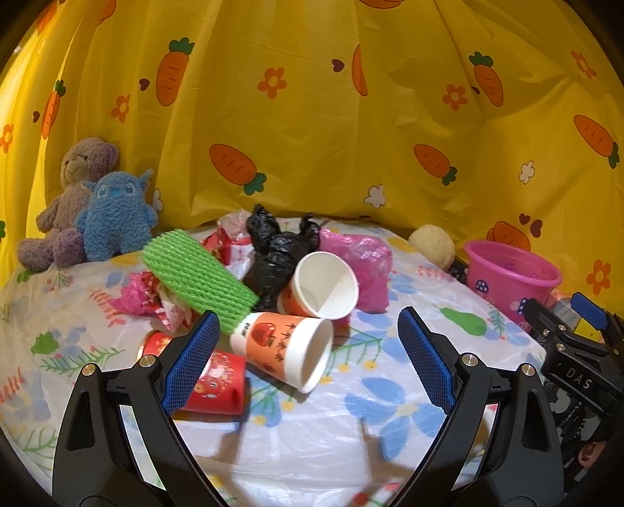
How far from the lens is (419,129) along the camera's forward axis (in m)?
0.567

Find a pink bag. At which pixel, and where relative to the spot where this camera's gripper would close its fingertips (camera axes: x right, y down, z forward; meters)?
(367, 265), offset (0.073, -0.013, 0.161)

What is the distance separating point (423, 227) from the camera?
598 mm

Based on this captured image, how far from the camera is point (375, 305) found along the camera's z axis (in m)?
0.313

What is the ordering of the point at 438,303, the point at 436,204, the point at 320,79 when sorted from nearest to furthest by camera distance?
the point at 438,303
the point at 320,79
the point at 436,204

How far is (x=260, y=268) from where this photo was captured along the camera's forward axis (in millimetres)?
237

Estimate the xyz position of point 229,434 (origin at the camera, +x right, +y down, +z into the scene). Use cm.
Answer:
(-6.5, 15.2, 14.3)

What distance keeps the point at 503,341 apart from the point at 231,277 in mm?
380

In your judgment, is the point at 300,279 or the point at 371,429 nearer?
the point at 371,429

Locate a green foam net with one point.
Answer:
(194, 273)

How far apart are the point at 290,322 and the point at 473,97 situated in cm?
76.0

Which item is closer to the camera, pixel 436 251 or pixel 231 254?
pixel 231 254

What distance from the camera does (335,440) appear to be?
0.147 metres

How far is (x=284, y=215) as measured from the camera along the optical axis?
60.1cm

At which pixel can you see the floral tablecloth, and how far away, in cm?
(390, 410), 17.4 cm

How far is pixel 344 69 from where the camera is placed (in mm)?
393

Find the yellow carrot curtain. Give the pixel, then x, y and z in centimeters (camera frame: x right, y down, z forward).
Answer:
[351, 137], at (9.3, -24.2, 47.0)

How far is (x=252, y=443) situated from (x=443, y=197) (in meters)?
0.775

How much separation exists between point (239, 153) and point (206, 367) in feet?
1.680

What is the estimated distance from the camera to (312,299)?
245mm

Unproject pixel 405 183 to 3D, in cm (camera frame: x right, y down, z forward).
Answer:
(27.2, -18.5, 61.7)

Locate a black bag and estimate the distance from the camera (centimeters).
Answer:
[272,254], 23.8 centimeters

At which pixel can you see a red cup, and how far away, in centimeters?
(214, 378), 14.6 centimeters
